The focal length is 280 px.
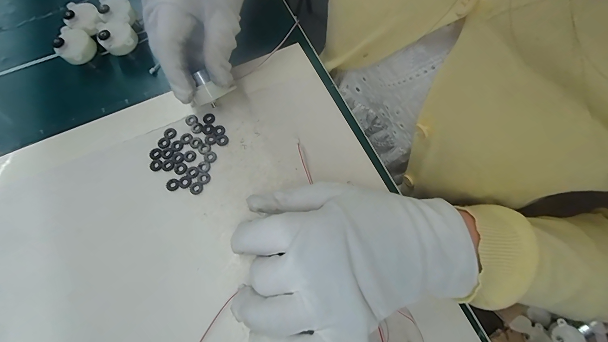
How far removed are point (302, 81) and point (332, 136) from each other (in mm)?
65

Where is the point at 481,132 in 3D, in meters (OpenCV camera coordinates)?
(0.109, -0.024, 0.169)

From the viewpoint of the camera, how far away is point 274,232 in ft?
0.563

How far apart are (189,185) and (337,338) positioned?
0.161m

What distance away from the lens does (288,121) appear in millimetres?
252

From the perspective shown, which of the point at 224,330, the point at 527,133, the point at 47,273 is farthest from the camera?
the point at 47,273

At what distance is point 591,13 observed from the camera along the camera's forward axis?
0.387 ft

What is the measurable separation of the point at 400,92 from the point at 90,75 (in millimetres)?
302

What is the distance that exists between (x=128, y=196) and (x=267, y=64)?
0.175 meters

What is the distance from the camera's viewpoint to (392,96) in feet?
0.721

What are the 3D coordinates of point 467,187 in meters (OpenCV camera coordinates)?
(0.125, 0.013, 0.210)

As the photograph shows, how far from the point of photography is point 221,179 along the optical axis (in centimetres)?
23.5

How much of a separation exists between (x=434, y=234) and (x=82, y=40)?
34.6 centimetres

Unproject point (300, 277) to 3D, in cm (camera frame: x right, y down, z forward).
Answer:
(-0.2, 6.1, 15.9)

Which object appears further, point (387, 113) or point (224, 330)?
point (387, 113)

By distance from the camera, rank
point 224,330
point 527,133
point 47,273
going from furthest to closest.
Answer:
point 47,273 > point 224,330 > point 527,133

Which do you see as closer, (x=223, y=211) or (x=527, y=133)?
(x=527, y=133)

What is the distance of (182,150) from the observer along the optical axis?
0.243 meters

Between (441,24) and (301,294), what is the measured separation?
179mm

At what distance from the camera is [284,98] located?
0.262 m

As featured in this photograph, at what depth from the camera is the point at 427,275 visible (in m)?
0.166

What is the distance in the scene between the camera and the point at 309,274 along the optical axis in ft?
0.518
